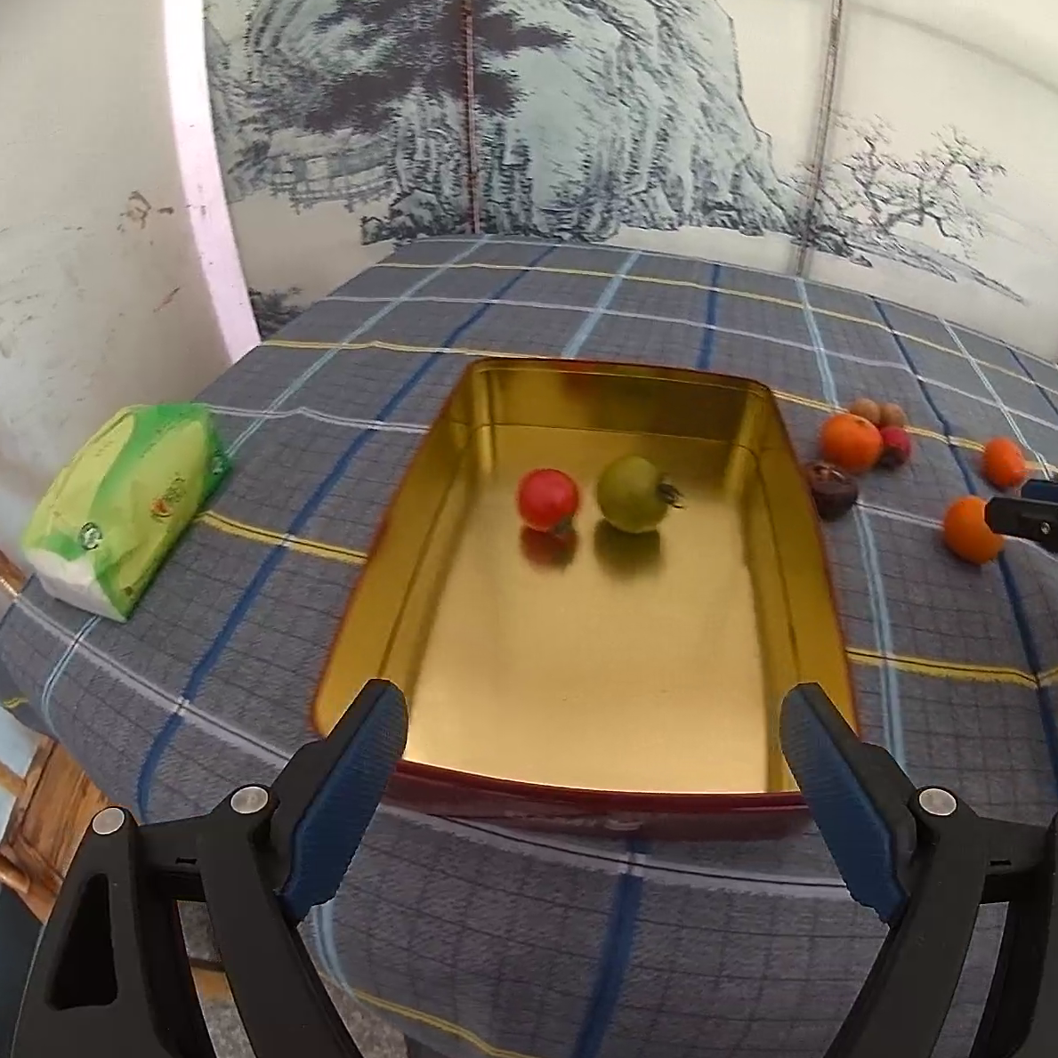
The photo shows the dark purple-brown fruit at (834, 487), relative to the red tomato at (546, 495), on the right.
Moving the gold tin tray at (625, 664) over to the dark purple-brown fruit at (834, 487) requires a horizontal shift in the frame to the right.
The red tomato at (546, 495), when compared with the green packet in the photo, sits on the right.
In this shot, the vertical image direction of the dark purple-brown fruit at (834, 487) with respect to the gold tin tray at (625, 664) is up.
